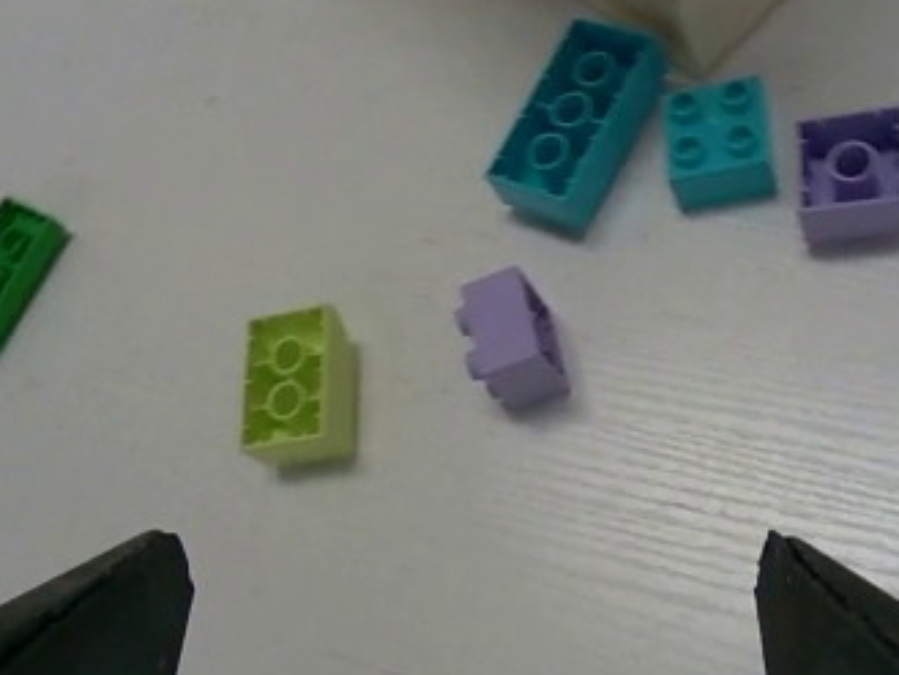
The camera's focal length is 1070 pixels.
1. how far apart the small teal brick at column 566, row 148 and the lilac brick at column 512, row 356
Round it. Reply in plain English.
~3 inches
2. Before the grasp: does the small teal brick at column 566, row 148 fit within a 2.7 inches grip aperture? Answer yes or no.
Yes.
3. What is the depth value of the small teal brick at column 566, row 148? Round it. Reply in plain English.
Around 13 inches.
4. The small teal brick at column 566, row 148: how long? Round it. Reply in plain English.
close to 3 inches
